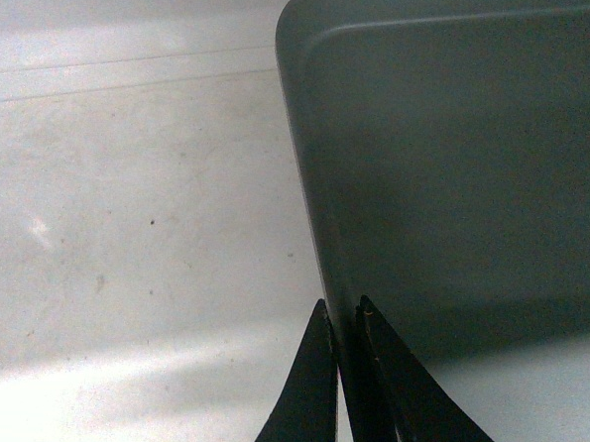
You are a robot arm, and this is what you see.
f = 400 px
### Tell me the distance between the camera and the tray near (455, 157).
Depth: 12.8 cm.

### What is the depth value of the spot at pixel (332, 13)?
I'd estimate 14.9 cm.

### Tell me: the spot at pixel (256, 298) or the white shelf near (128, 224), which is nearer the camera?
The closer one is the spot at pixel (256, 298).

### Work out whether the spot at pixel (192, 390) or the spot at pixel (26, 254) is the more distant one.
The spot at pixel (26, 254) is further.

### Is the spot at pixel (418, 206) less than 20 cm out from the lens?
yes

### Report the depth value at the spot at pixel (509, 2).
About 15.9 cm from the camera.

